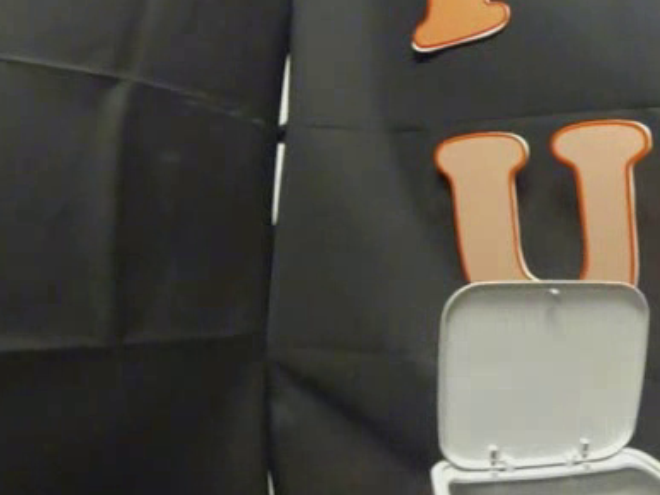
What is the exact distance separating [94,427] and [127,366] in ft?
0.38

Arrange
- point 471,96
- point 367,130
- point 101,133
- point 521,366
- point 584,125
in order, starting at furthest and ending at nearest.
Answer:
point 367,130, point 471,96, point 101,133, point 584,125, point 521,366

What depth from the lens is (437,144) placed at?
0.88m

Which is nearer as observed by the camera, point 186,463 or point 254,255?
point 186,463

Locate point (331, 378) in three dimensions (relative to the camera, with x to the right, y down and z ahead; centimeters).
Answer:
(-0.5, 25.7, 93.4)

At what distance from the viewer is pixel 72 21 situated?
0.68 meters

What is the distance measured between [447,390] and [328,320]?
0.46 meters

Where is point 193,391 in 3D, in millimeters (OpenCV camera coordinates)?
(-232, 256, 843)

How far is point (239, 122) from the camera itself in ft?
3.09

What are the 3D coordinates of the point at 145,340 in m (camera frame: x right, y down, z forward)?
(-0.286, 0.153, 0.787)

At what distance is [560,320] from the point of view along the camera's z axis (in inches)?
19.02

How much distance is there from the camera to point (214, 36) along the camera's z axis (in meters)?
0.89

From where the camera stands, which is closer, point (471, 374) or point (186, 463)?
point (471, 374)

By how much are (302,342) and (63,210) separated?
0.48m

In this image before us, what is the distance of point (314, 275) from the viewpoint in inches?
37.44

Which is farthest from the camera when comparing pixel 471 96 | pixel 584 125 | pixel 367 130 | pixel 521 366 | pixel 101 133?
pixel 367 130

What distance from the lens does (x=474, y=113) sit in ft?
2.71

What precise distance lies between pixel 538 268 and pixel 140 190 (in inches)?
24.06

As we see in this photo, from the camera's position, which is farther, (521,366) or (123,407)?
(123,407)

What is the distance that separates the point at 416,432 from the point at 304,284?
35.1cm

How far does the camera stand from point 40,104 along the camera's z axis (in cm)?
66.0

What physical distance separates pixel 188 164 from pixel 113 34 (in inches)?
10.58

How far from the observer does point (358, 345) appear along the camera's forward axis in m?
0.91
